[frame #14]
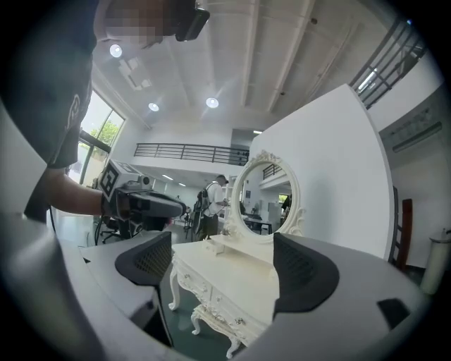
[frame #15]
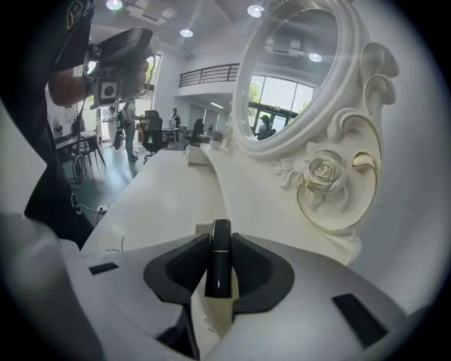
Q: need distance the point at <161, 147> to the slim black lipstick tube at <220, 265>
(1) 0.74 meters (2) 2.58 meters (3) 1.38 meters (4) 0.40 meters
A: 2
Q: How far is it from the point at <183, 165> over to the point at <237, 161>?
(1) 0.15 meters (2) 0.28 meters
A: 2
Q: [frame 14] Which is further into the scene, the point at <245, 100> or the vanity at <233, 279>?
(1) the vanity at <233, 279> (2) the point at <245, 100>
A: 2
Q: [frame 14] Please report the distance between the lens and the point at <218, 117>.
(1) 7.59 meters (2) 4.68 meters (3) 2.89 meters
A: 2
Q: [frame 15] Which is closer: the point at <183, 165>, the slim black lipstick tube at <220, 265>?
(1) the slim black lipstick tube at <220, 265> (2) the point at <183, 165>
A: 1
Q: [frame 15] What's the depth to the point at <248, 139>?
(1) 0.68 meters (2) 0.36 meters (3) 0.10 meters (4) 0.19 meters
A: 2
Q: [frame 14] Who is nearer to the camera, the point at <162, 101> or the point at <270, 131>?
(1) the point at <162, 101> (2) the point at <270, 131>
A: 2
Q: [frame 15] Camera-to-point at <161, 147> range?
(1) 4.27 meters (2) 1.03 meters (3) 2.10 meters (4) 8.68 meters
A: 3
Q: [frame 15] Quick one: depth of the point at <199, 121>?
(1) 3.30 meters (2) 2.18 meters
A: 1
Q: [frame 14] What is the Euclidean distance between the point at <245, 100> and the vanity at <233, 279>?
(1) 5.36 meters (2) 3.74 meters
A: 1
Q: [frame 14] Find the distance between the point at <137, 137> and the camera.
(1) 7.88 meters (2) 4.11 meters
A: 2
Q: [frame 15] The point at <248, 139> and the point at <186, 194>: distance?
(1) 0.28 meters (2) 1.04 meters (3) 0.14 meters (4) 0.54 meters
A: 1
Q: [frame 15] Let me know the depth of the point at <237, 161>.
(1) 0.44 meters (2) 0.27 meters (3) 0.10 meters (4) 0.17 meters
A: 1
